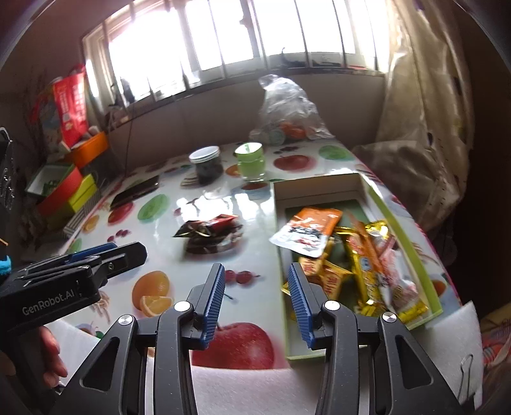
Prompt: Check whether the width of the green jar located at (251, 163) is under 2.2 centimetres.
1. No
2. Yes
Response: 1. No

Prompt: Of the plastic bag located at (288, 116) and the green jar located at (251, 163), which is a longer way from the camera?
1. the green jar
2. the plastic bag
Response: 2. the plastic bag

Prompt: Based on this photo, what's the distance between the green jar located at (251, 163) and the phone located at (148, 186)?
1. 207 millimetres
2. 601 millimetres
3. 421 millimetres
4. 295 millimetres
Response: 4. 295 millimetres

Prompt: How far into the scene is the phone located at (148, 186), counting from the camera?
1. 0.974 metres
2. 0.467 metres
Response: 2. 0.467 metres

